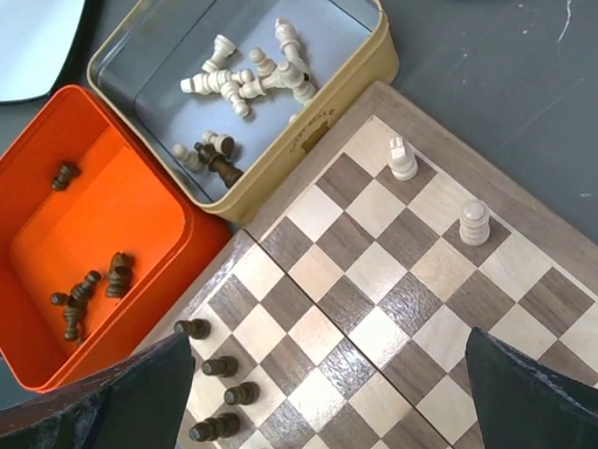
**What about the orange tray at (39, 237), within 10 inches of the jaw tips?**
No

